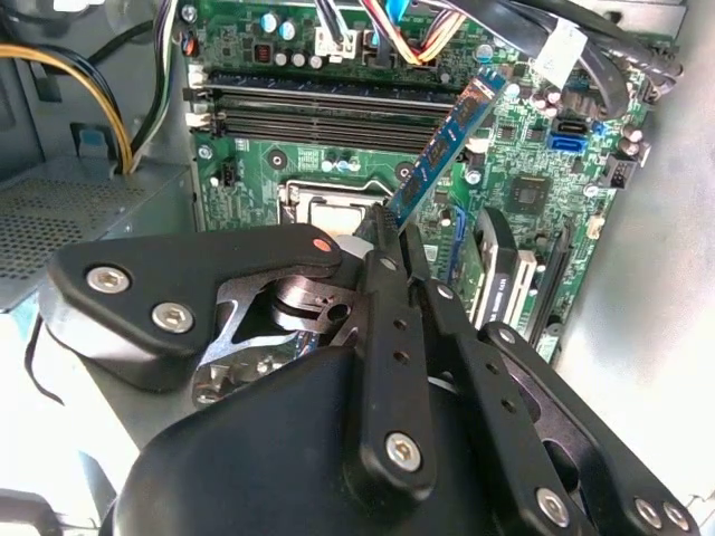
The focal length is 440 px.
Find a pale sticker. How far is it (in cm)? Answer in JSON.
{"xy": [560, 53], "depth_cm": 15.5}
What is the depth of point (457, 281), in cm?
25.5
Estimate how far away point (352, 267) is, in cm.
12.8
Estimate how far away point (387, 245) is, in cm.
14.1
